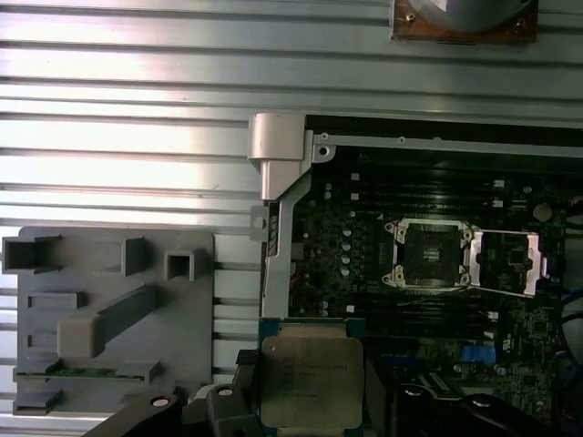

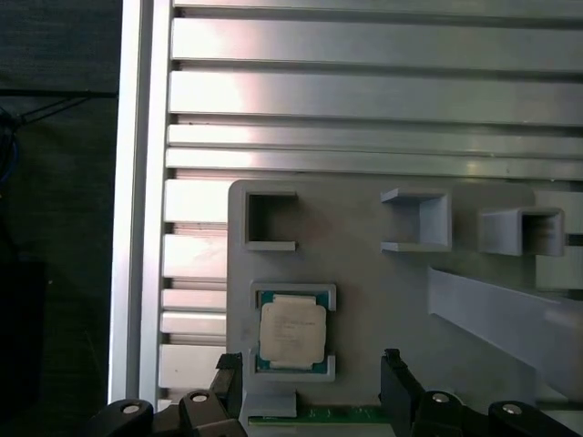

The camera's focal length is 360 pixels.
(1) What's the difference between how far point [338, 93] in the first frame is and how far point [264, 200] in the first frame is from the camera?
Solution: 15.6 cm.
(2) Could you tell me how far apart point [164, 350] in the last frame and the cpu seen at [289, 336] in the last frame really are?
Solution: 9.5 cm.
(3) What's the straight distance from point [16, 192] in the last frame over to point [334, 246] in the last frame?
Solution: 124.6 cm.
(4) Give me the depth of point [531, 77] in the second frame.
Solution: 26.5 cm.
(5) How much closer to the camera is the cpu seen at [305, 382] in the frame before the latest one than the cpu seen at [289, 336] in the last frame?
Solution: 8.7 cm.
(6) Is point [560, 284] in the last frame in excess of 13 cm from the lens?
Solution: Yes.
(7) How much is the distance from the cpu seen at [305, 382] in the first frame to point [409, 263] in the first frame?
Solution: 26.1 cm.
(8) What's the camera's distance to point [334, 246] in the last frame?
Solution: 25.4 cm.
